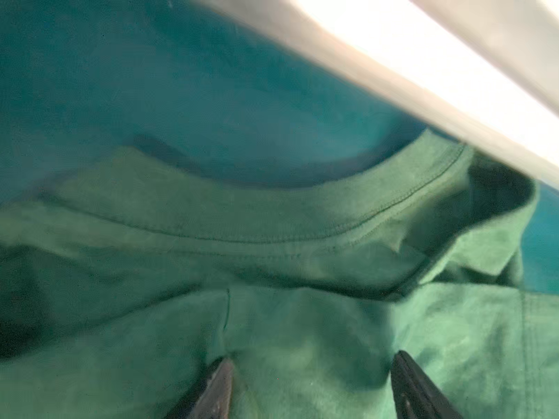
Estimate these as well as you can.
Q1. What's the approach-axis offset to the green shirt @ <145, 272> from the fingertips? Answer in a sentence.
A1. Counting only the direction the gripper points, the green shirt @ <145, 272> is ahead of the jaw tips by 0.6 in.

Q2. Relative to the hand, does the green shirt @ <145, 272> fall on the left or right? Answer in a sentence.
A2. To reach the green shirt @ <145, 272>, the hand has to go left.

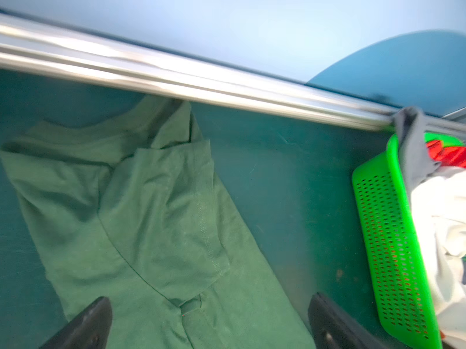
Q3. What's the approach-axis offset to the green shirt @ <140, 234> from the fingertips? Answer in a sentence.
A3. Counting only the direction the gripper points, the green shirt @ <140, 234> is ahead of the jaw tips by 5.5 in.

Q4. Relative to the hand, does the green shirt @ <140, 234> fall on the left or right? Answer in a sentence.
A4. To reach the green shirt @ <140, 234>, the hand has to go left.

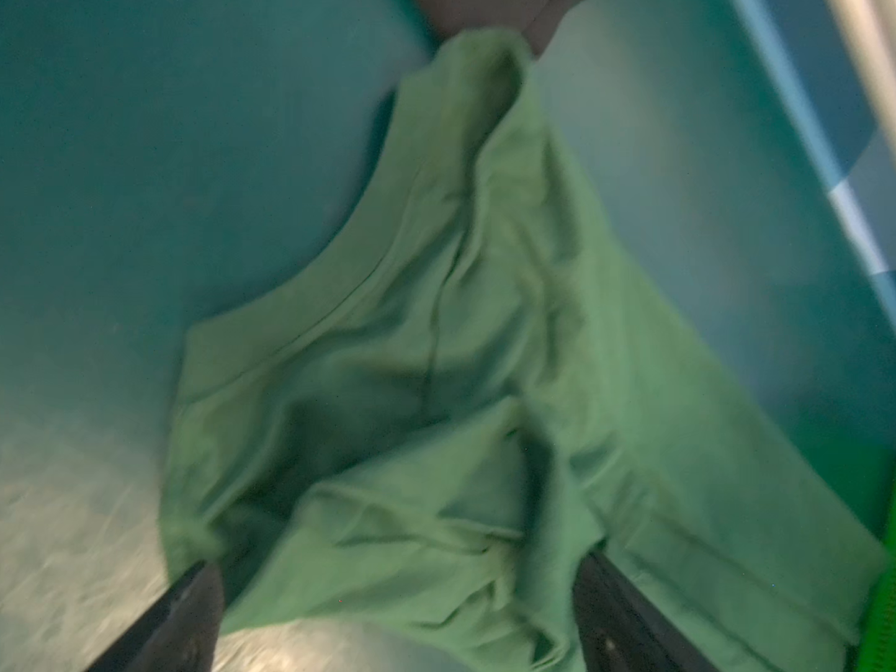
Q5. What's the approach-axis offset to the green shirt @ <465, 407> from the fingertips? Answer in a sentence.
A5. Counting only the direction the gripper points, the green shirt @ <465, 407> is ahead of the jaw tips by 4.8 in.

Q6. Relative to the hand, does the green shirt @ <465, 407> fall on the left or right? Answer in a sentence.
A6. To reach the green shirt @ <465, 407>, the hand has to go right.

